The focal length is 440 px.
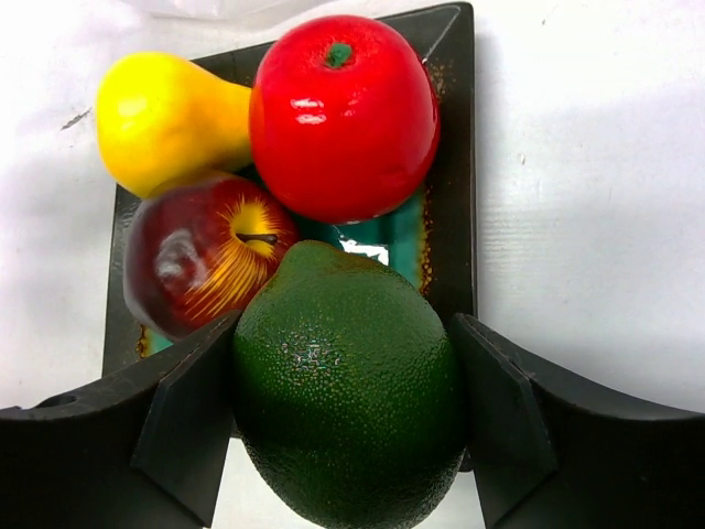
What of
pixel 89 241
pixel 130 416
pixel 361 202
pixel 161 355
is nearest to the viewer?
pixel 130 416

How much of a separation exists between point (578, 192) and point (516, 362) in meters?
0.126

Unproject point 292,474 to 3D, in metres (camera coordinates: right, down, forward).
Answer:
(-0.013, 0.051, 0.104)

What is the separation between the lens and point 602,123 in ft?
0.622

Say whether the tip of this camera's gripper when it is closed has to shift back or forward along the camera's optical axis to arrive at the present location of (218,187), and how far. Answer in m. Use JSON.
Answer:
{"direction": "forward", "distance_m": 0.028}

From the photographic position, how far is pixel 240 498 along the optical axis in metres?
0.233

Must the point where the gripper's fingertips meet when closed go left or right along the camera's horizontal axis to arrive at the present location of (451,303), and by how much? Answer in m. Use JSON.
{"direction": "right", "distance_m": 0.044}

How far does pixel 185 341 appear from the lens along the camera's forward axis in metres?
0.114

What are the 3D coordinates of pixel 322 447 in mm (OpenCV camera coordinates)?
(-6, 42, 99)

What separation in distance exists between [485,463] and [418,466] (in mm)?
22

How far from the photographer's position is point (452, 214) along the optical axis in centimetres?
18.8

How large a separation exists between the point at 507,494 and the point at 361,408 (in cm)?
3.7

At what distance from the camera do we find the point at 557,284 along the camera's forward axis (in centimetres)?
19.0

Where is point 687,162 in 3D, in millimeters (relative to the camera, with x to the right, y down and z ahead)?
(140, -41, 177)

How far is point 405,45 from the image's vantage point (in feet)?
0.509

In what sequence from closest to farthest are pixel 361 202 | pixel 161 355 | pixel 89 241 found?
pixel 161 355 < pixel 361 202 < pixel 89 241

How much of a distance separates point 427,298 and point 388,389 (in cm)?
9.6

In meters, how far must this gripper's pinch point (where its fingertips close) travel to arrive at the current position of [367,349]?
0.045

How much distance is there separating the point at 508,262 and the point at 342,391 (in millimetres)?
126

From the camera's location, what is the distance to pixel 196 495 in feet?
0.334

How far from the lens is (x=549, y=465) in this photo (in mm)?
75

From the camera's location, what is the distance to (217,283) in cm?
16.5

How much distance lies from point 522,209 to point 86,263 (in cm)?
27.1

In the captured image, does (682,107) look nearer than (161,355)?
No

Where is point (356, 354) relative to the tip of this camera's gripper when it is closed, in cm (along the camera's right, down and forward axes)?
(0.2, 0.1, -4.6)

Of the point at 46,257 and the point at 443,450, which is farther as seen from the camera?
the point at 46,257

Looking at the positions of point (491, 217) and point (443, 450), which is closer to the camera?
point (443, 450)
